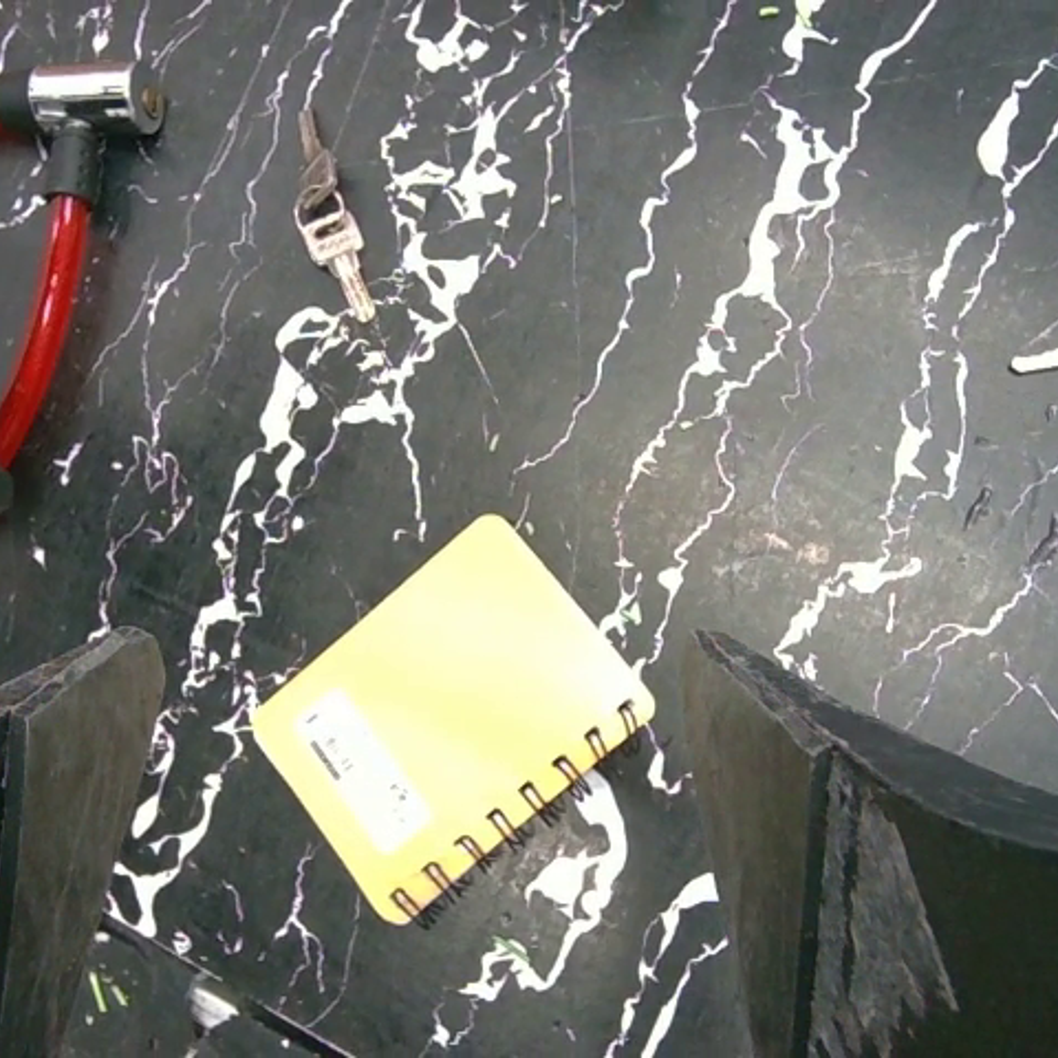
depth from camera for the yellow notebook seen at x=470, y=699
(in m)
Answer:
0.290 metres
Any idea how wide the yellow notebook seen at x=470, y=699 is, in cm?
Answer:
10.4 centimetres
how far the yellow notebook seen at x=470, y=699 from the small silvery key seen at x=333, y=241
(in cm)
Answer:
16.2 centimetres
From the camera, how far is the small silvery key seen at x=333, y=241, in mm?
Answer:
327 millimetres
